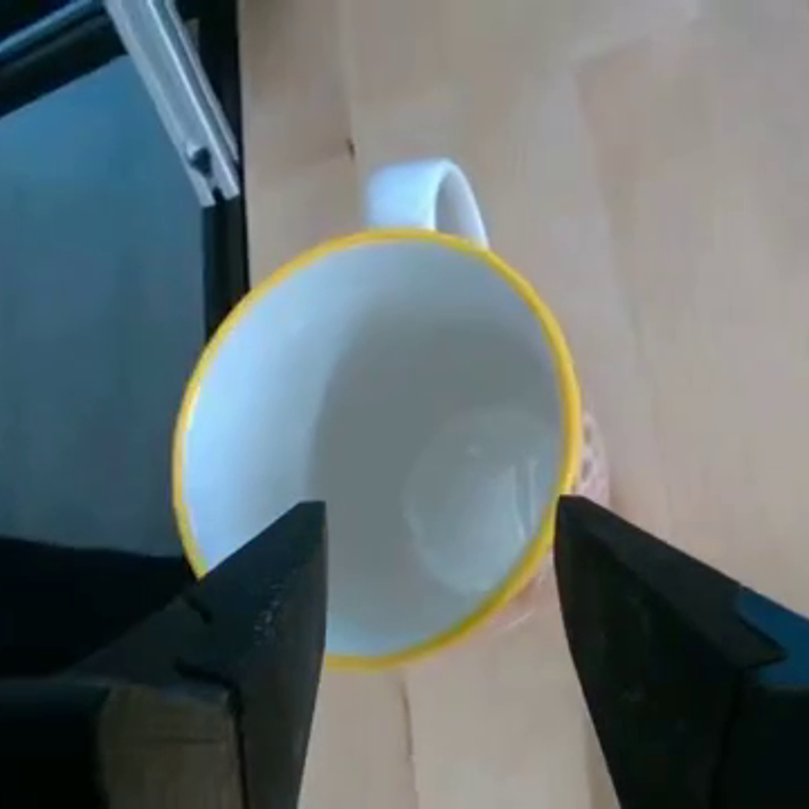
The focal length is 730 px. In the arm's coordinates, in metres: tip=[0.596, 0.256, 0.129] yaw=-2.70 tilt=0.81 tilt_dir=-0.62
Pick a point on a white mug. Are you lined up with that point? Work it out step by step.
White mug: at (385, 401)
Going straight down, the gripper lands at: (601, 589)
Error right in the picture ≈ -0.027 m
Error up in the picture ≈ 0.035 m
Picture right, in the arm's axes = (cos(yaw), sin(yaw)) = (cos(-2.70), sin(-2.70)) = (-0.904, -0.427)
Picture up, in the arm's axes = (-sin(yaw), cos(yaw)) = (0.427, -0.904)
Move = error right × picture right + error up × picture up = -0.027 × (-0.904, -0.427) + 0.035 × (0.427, -0.904) = (0.039, -0.020) m
Goal = tip + move = (0.596, 0.256) + (0.039, -0.020) = (0.635, 0.236) m
Distance to move = √(0.039² + (-0.020)²) = 0.044 m
Lined up (within 0.02 m)? 0.044 ≥ 0.02, so no
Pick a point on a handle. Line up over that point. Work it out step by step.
Handle: at (419, 192)
Going straight down, the gripper lands at: (601, 589)
Error right in the picture ≈ -0.012 m
Error up in the picture ≈ 0.075 m
Picture right, in the arm's axes = (cos(yaw), sin(yaw)) = (cos(-2.70), sin(-2.70)) = (-0.904, -0.427)
Picture up, in the arm's axes = (-sin(yaw), cos(yaw)) = (0.427, -0.904)
Move = error right × picture right + error up × picture up = -0.012 × (-0.904, -0.427) + 0.075 × (0.427, -0.904) = (0.043, -0.063) m
Goal = tip + move = (0.596, 0.256) + (0.043, -0.063) = (0.639, 0.193) m
Distance to move = √(0.043² + (-0.063)²) = 0.076 m
Already lined up (within 0.02 m)? 0.076 ≥ 0.02, so no
